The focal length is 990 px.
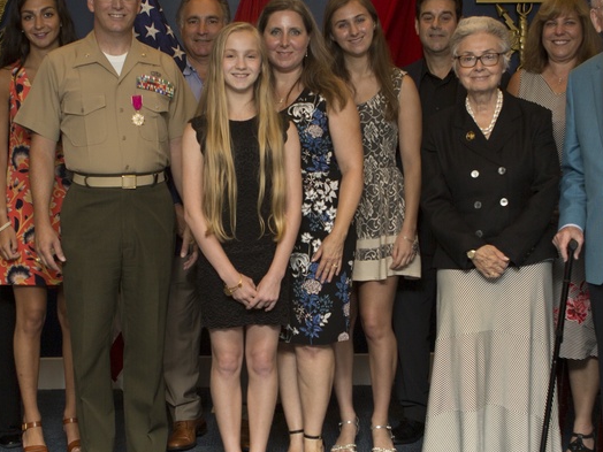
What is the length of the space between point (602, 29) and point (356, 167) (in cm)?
95

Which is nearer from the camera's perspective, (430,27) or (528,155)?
(528,155)

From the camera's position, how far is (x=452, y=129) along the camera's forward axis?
3.55 m

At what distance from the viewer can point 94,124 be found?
3.52 meters

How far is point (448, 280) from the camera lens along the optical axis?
3.55 m

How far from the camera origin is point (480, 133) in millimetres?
3499

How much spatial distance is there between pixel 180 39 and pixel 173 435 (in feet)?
6.71

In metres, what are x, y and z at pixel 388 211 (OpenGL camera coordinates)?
(0.34, 0.06, -3.84)

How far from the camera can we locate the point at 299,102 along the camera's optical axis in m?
3.55

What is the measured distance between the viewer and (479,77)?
11.2 ft

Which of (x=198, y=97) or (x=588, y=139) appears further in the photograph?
(x=198, y=97)

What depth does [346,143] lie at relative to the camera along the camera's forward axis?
3.54 m

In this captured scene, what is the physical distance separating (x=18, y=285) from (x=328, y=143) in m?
1.39

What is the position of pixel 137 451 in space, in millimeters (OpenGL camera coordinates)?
(-628, -862, -3784)

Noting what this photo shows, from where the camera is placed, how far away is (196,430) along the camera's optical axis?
433cm

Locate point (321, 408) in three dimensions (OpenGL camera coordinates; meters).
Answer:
(0.07, -0.68, -3.72)

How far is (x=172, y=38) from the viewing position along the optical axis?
4.90 m

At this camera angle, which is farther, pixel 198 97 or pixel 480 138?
pixel 198 97

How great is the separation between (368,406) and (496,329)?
4.98 ft

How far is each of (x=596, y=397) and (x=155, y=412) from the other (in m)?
1.82

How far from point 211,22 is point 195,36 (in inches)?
3.6
